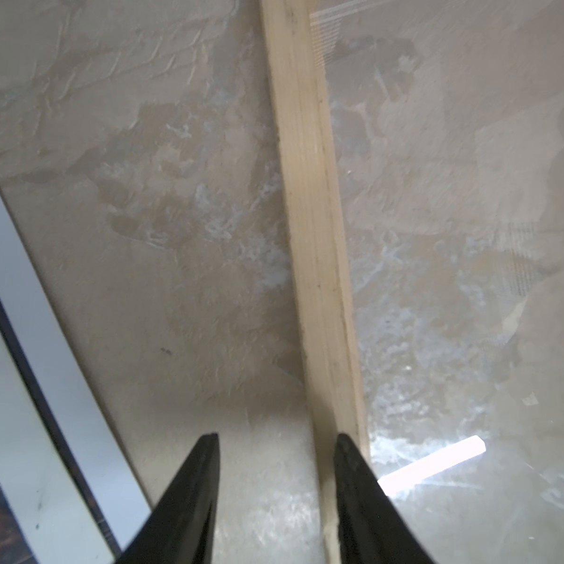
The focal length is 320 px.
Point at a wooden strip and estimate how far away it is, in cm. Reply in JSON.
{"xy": [295, 69], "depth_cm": 9.7}
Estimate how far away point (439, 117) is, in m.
0.114
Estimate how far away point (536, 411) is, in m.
0.114
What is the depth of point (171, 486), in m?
0.073
